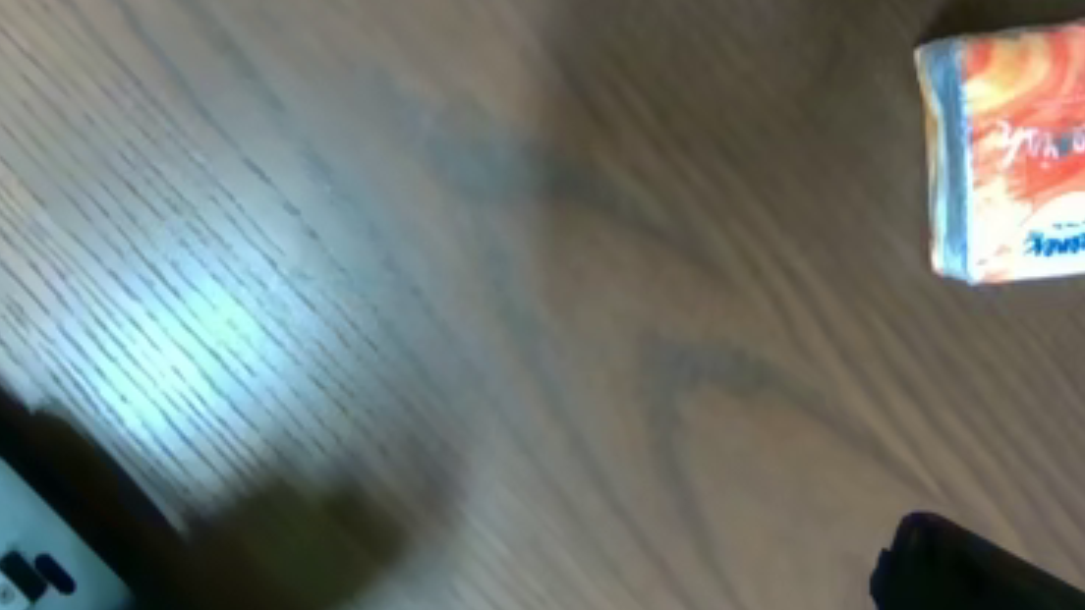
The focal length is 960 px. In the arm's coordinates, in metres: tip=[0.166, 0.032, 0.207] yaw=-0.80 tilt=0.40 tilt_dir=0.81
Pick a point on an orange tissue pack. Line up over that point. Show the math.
Orange tissue pack: at (1027, 86)
Spot straight below the gripper: (412, 304)
Error right in the image ≈ 0.174 m
Error up in the image ≈ 0.070 m
Image right, in the arm's axes = (cos(yaw), sin(yaw)) = (cos(-0.80), sin(-0.80)) = (0.697, -0.717)
Image up, in the arm's axes = (-sin(yaw), cos(yaw)) = (0.717, 0.697)
Move = error right × image right + error up × image up = 0.174 × (0.697, -0.717) + 0.070 × (0.717, 0.697) = (0.171, -0.076) m
Goal = tip + move = (0.166, 0.032) + (0.171, -0.076) = (0.337, -0.044) m
Length of the move = √(0.171² + (-0.076)²) = 0.187 m
Lined up before the move (within 0.02 m)? 0.187 ≥ 0.02, so no
